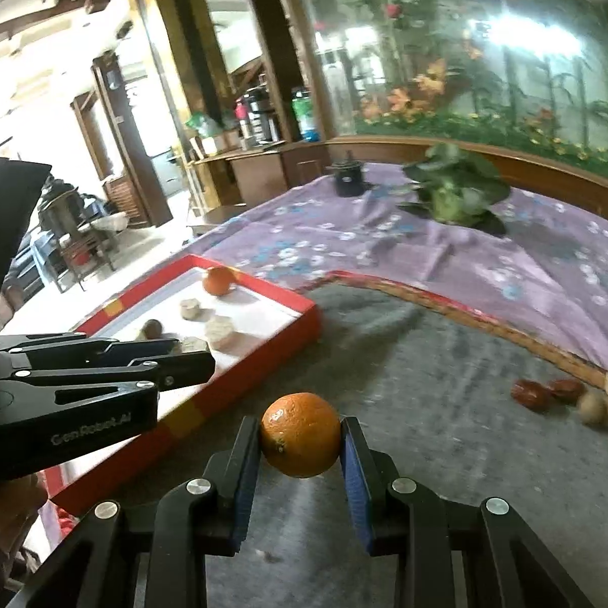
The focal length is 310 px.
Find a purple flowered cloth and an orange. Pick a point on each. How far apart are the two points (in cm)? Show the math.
Purple flowered cloth: at (545, 279), depth ≈ 24.2 cm
Orange: at (301, 432), depth ≈ 10.9 cm
Gap in the image plane ≈ 27.9 cm
Depth gap = 24.2 − 10.9 = 13.3 cm
Straight-line distance = √(gap in the image plane² + depth gap²) = √(27.9² + 13.3²) = 30.9 cm
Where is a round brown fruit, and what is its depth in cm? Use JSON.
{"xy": [526, 391], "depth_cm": 17.2}
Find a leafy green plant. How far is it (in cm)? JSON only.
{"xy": [458, 183], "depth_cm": 32.9}
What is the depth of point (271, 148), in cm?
144.6
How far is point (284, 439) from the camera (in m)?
0.110
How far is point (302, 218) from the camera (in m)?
0.491
